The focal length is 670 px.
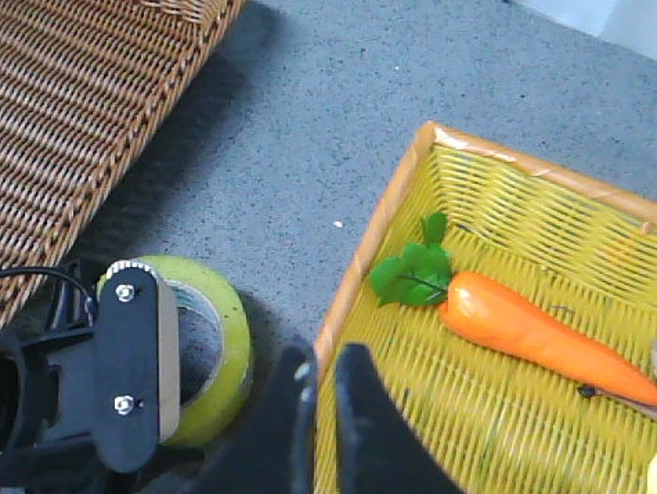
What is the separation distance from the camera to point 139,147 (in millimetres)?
426

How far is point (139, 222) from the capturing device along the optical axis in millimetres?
473

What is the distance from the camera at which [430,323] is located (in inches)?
17.52

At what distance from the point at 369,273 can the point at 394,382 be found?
78mm

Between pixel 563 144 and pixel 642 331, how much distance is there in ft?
0.505

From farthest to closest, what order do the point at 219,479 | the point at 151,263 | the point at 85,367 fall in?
the point at 151,263, the point at 85,367, the point at 219,479

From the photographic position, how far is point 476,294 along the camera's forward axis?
413mm

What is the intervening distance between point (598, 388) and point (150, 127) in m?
0.318

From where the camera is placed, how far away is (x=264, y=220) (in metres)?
0.480

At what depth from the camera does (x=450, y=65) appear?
1.814 ft

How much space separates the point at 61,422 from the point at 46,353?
3.0cm

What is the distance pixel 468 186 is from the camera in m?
0.454

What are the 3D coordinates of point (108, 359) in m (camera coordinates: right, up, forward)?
(-0.079, -0.040, 0.246)

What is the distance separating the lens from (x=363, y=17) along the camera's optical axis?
57.2 centimetres

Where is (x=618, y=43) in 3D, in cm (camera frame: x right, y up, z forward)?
(24.5, 17.2, 57.0)

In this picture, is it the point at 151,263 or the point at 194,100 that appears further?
the point at 194,100

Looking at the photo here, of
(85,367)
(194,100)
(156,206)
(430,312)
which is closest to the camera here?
(85,367)

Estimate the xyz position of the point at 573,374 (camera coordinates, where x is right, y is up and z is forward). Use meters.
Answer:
(0.145, -0.075, 0.411)

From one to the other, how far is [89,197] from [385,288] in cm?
18.6

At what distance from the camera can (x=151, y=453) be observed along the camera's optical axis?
23.2 cm

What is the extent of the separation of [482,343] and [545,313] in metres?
0.042

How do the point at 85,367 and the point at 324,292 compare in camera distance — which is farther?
the point at 324,292
